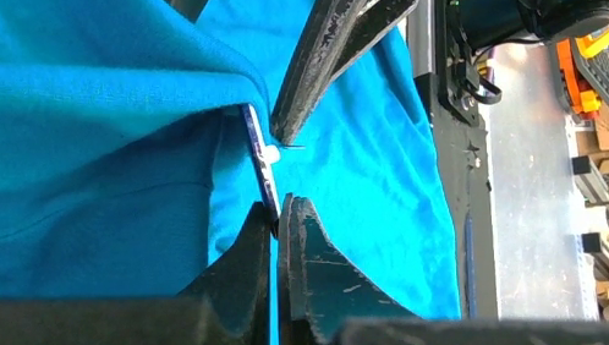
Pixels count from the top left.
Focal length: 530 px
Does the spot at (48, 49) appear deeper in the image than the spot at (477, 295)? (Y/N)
N.

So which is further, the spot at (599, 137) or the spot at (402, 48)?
spot at (599, 137)

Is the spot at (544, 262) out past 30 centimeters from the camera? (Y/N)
Y.

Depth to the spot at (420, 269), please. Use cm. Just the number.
34.4

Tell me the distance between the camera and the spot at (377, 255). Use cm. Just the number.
30.9

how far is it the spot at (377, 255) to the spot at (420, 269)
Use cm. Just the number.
5.0

